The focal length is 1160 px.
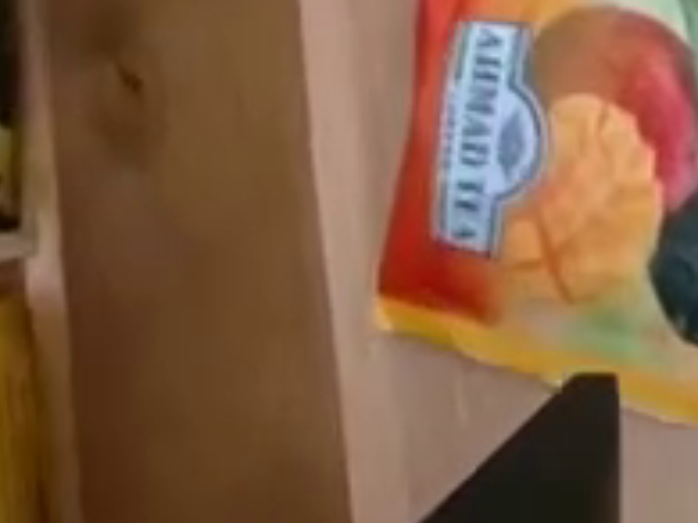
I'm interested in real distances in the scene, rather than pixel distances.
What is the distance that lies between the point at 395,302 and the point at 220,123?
0.123ft

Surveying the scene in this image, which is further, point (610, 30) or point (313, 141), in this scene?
point (313, 141)

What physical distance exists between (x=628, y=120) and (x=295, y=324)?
63mm

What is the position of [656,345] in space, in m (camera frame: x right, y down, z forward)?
(0.041, 0.011, 0.150)

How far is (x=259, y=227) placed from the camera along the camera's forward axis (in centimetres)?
18.4

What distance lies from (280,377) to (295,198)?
0.029 metres

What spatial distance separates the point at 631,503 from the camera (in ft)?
0.513

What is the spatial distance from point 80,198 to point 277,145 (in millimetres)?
37

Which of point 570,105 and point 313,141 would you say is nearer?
point 570,105

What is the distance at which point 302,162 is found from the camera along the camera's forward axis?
0.193 metres

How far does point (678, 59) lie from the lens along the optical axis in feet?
0.479

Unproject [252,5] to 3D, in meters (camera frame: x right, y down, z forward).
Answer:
(-0.014, -0.041, 0.191)

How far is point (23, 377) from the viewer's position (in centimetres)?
15.8

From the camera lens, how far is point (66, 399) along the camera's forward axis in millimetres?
158

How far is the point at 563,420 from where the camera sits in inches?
3.73

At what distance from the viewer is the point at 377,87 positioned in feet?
0.615

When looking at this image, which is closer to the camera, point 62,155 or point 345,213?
point 62,155

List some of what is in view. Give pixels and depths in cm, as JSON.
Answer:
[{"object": "orange mango sachet", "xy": [649, 162], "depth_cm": 14.9}]
